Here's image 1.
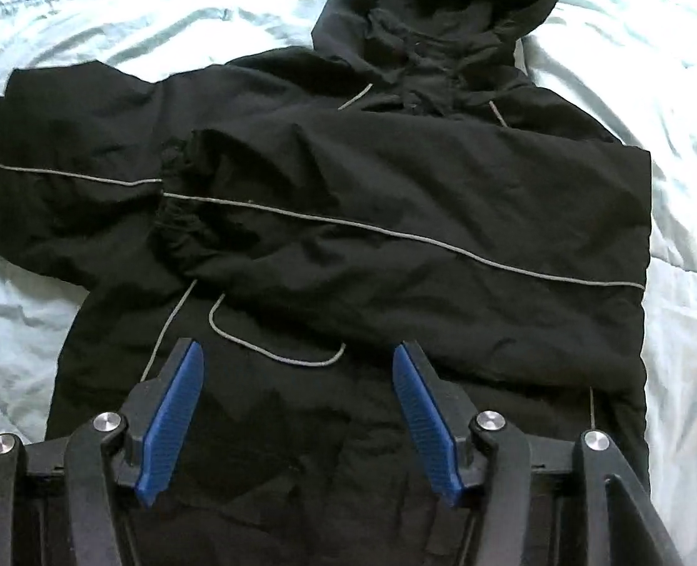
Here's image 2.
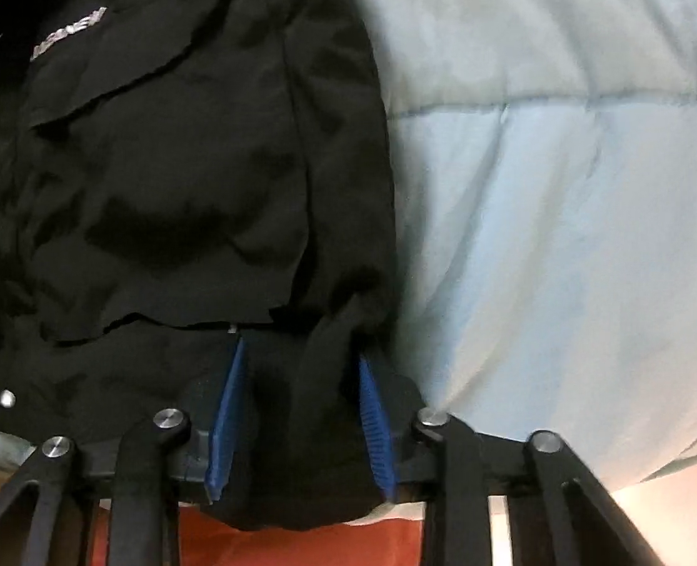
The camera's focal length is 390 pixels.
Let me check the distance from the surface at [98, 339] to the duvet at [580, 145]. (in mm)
228 millimetres.
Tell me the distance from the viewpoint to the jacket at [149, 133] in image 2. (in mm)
139 millimetres.
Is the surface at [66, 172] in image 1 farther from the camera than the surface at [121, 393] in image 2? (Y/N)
Y.
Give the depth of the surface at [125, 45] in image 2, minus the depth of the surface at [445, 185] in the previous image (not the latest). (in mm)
-144 millimetres.
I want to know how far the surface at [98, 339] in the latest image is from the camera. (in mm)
151 millimetres.
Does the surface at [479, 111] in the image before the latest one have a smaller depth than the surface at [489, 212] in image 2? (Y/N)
N.
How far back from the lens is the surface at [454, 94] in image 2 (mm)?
134 millimetres.
